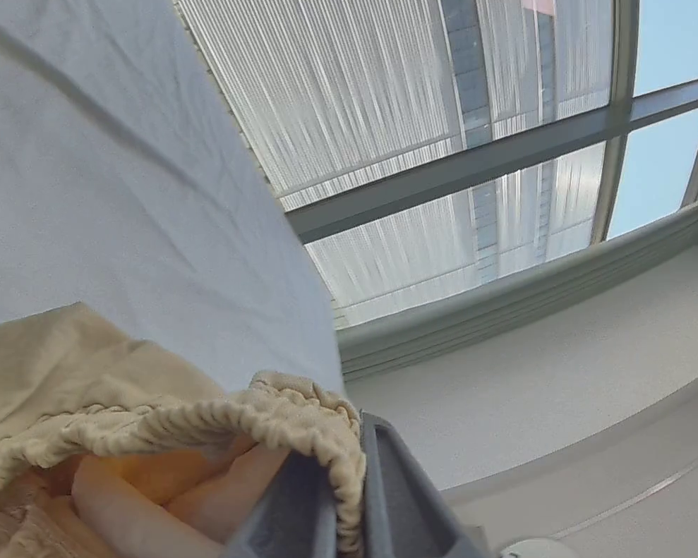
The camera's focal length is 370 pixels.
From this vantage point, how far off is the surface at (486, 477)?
About 1.790 metres.

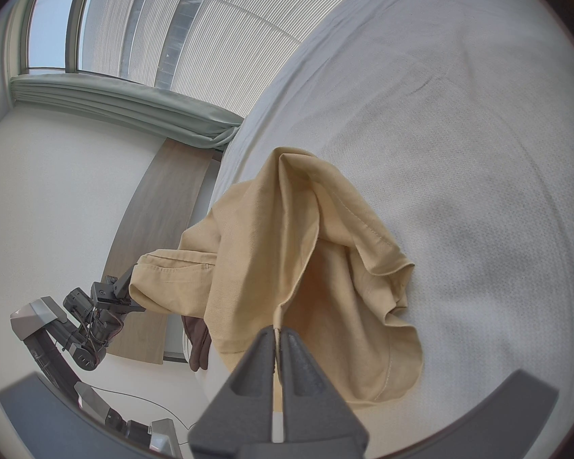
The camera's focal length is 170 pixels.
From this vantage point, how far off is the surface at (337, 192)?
About 0.101 metres.

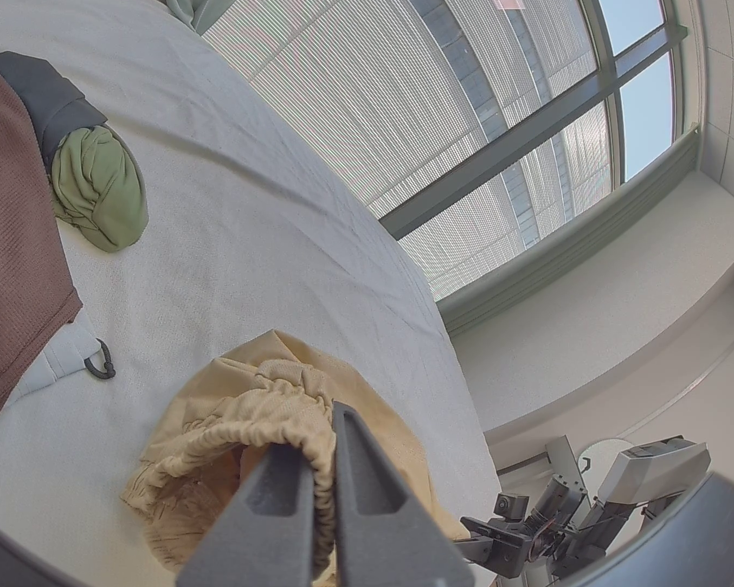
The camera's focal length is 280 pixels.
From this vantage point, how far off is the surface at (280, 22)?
About 0.735 metres.

